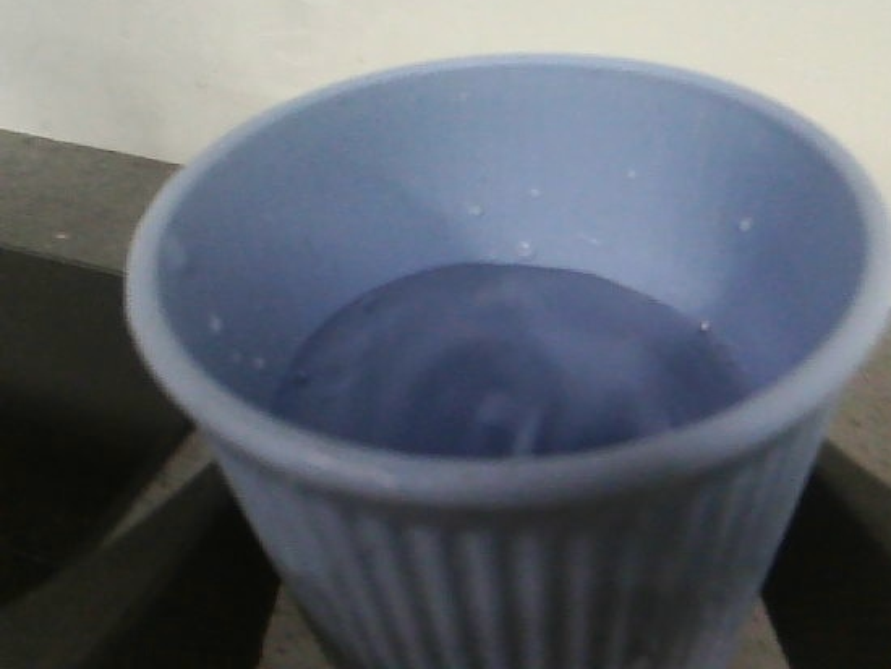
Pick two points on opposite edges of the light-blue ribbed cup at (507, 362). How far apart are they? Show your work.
Actual span ≈ 6.2 cm
Endpoints: (146, 362), (861, 362)
Span in pixels = 861 − 146 = 715 px
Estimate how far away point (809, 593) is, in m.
0.096
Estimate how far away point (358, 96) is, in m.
0.116
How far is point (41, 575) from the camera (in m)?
0.228
